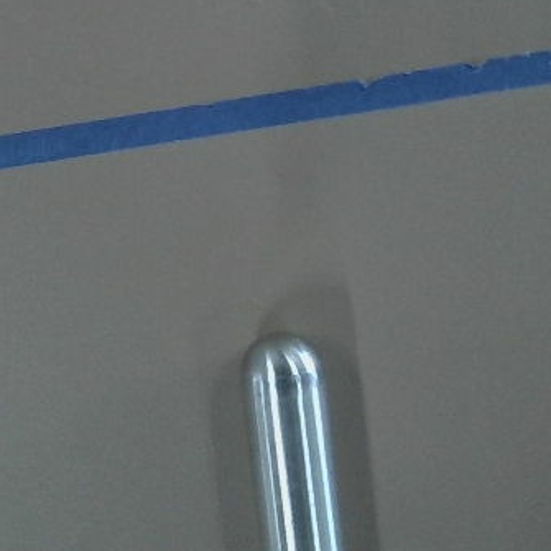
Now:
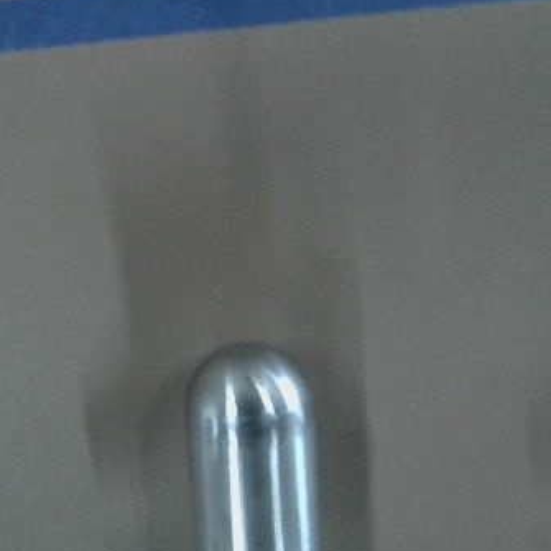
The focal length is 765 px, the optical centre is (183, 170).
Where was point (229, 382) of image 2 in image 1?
[268, 356]
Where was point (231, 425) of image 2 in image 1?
[271, 383]
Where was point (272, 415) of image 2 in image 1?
[297, 375]
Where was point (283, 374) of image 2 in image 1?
[303, 350]
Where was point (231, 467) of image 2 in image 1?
[272, 411]
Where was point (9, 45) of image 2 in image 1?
[114, 147]
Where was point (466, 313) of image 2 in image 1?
[420, 303]
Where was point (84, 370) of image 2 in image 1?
[170, 356]
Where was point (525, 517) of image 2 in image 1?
[471, 440]
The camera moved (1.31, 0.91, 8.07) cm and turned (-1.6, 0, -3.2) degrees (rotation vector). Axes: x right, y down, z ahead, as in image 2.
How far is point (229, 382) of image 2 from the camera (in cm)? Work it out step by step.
Same point in image 1: (268, 356)
Lens distortion: small
With the camera's turn undone = (268, 356) rotated by (1.6, 0, 3.2) degrees = (258, 338)
Parallax in y = 338 - 382 = -44 px
Pixels from centre = 338 - 170 = 168 px
Depth = (focal length * move down - pixels from centre * move ahead) / parallax = (765 * 0.91 - 168 * 8.07) / (-44) = (696.15 - 1355.76) / (-44) = -659.61 / (-44) = 15.0 cm
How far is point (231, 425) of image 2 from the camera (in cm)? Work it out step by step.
Same point in image 1: (271, 383)
Lens distortion: small
With the camera's turn undone = (271, 383) rotated by (1.6, 0, 3.2) degrees = (259, 365)
Parallax in y = 365 - 425 = -60 px
Pixels from centre = 365 - 170 = 195 px
Depth = (focal length * move down - pixels from centre * move ahead) / parallax = (765 * 0.91 - 195 * 8.07) / (-60) = (696.15 - 1573.65) / (-60) = -877.5 / (-60) = 14.6 cm
